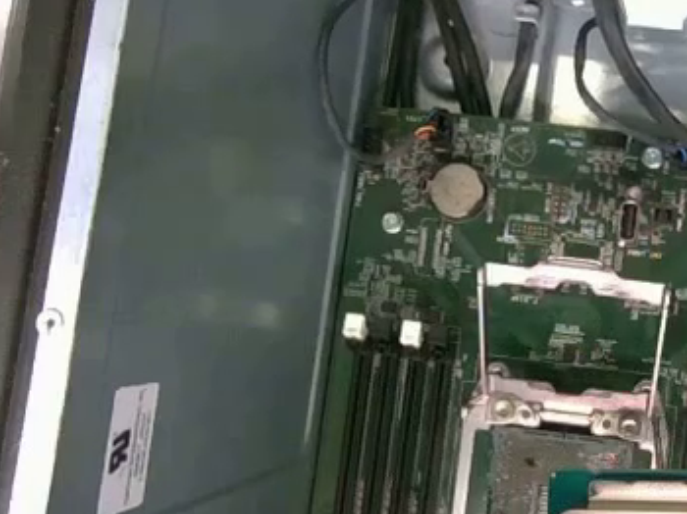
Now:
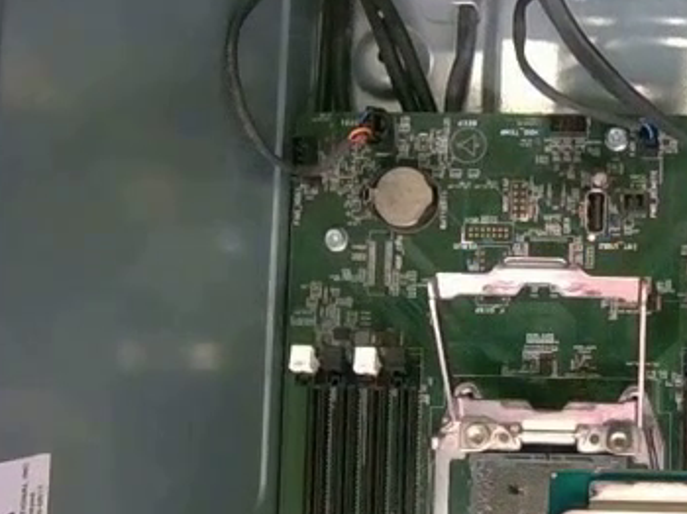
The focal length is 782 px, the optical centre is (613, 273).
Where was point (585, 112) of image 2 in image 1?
[628, 131]
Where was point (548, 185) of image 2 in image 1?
[587, 192]
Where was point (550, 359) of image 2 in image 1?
[574, 349]
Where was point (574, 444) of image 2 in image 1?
[588, 426]
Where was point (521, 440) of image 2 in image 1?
[541, 418]
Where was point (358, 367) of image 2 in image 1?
[404, 339]
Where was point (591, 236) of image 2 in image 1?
[622, 242]
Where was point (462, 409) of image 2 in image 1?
[492, 385]
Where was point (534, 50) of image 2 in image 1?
[588, 70]
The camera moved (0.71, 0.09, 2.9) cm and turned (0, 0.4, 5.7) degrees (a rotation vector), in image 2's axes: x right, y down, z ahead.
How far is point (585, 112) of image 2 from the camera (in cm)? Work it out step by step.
Same point in image 1: (628, 131)
Lens distortion: small
Without the rotation = (628, 131) rotated by (0, -0.4, -5.7) degrees = (608, 130)
Disparity in x = 608 − 585 = 23 px
Pixels from centre = 608 − 613 = -5 px
Depth = (focal length × move right − pixels from centre × move ahead) / disparity = (782 × 0.71 − (-5) × 2.9) / 23 = (555.22 − (-14.5)) / 23 = 569.72 / 23 = 24.8 cm
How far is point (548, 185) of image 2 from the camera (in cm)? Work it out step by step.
Same point in image 1: (587, 192)
Lens distortion: small
Without the rotation = (587, 192) rotated by (0, -0.4, -5.7) degrees = (574, 195)
Disparity in x = 574 − 548 = 26 px
Pixels from centre = 574 − 613 = -39 px
Depth = (focal length × move right − pixels from centre × move ahead) / disparity = (782 × 0.71 − (-39) × 2.9) / 26 = (555.22 − (-113.1)) / 26 = 668.32 / 26 = 25.7 cm
